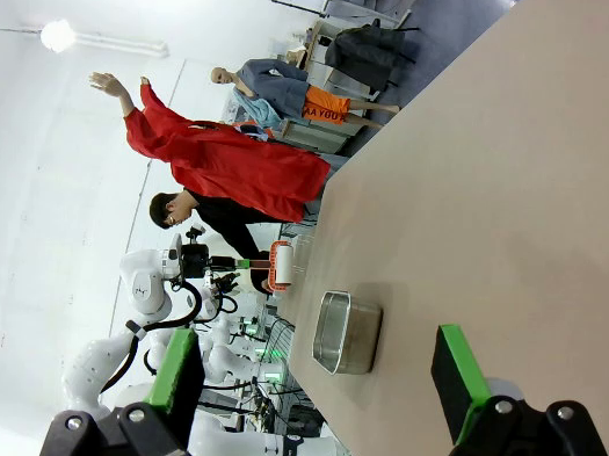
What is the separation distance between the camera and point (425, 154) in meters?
0.59

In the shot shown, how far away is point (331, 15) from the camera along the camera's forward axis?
366.6cm

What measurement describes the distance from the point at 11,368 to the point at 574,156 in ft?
17.57

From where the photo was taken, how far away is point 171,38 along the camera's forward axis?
4089 millimetres

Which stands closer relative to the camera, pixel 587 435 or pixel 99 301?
pixel 587 435

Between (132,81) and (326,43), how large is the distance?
232.6 centimetres

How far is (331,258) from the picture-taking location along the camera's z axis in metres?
1.00

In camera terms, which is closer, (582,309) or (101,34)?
(582,309)

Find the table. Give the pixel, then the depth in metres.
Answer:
(556, 173), 0.302 metres

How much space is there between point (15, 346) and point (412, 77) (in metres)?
4.92

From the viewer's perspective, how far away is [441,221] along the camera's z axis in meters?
0.49

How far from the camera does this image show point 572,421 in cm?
8.1

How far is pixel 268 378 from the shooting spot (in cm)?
217.8

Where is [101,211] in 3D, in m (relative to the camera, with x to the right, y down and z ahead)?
(-2.252, -0.177, 4.290)

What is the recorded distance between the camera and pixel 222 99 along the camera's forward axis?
15.420ft

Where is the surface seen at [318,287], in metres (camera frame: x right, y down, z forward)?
(0.035, 0.149, 1.050)

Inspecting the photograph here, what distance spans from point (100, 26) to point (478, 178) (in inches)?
187.89

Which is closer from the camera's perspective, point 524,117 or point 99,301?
point 524,117
